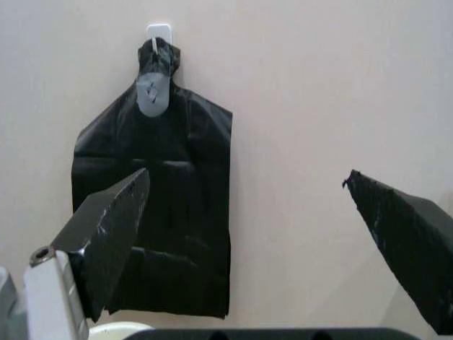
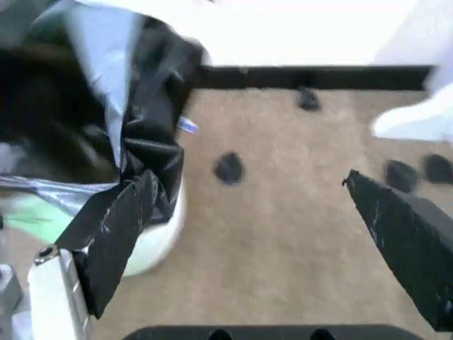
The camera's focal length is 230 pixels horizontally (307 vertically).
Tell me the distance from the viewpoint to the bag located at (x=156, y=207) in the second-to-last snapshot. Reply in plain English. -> Roughly 44.2 cm from the viewpoint.
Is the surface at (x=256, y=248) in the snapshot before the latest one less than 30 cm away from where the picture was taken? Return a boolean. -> False
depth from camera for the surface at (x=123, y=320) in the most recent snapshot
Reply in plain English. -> Somewhere near 37.2 cm.
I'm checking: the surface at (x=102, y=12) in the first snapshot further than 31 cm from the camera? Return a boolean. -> True
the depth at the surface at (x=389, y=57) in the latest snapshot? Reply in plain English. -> That's 46.6 cm.
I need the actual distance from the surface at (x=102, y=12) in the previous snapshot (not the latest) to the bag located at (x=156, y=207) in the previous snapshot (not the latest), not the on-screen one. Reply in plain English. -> About 30.2 cm apart.
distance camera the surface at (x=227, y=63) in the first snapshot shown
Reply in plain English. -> The camera is 45.0 cm from the surface at (x=227, y=63) in the first snapshot shown.
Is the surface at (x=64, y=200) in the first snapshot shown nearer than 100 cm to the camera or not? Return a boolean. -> True
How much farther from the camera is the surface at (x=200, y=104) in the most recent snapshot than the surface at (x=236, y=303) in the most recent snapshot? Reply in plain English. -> It's 19.6 cm deeper.
